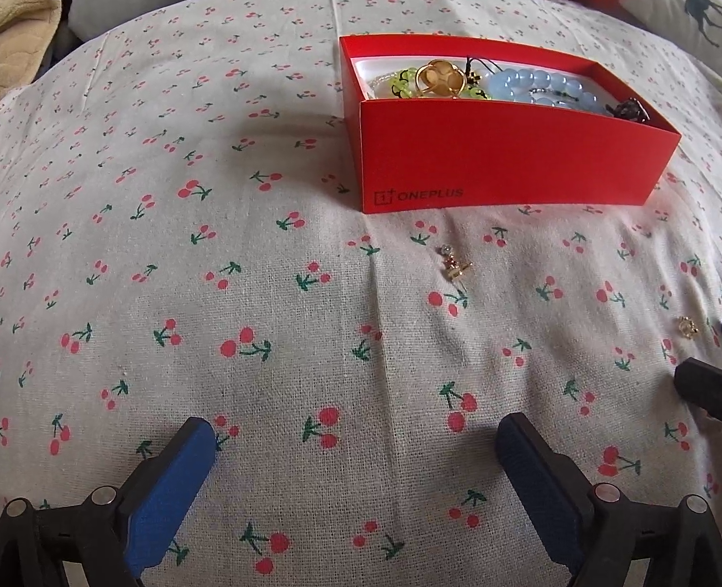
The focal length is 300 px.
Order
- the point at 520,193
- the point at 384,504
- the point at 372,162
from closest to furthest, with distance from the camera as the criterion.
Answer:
the point at 384,504 → the point at 372,162 → the point at 520,193

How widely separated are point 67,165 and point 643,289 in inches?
15.36

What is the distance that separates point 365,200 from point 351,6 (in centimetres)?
31.8

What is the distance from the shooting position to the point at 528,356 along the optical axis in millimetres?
123

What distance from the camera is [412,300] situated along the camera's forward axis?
0.135 m

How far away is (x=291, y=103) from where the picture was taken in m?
0.208

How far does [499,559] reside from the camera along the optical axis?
0.079m

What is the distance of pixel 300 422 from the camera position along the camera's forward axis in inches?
4.28

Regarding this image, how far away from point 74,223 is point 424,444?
0.707ft

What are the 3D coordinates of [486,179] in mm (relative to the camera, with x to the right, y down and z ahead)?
(57, -52, 152)

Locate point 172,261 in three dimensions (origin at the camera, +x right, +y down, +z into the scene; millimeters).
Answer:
(-82, -15, 140)

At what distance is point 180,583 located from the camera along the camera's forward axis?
74mm

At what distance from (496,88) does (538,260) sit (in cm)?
9.6

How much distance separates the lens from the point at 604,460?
95 mm

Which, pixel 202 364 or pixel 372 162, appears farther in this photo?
pixel 372 162

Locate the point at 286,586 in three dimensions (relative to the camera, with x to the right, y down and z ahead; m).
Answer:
(-0.021, 0.083, 0.076)

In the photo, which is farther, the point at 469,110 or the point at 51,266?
the point at 51,266

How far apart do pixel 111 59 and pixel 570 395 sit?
538 mm

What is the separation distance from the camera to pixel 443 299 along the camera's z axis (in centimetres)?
13.6

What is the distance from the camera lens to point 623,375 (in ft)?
0.371

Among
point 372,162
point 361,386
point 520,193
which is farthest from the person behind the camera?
point 520,193

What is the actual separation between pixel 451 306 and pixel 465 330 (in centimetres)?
1.1

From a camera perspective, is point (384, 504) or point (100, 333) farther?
point (100, 333)
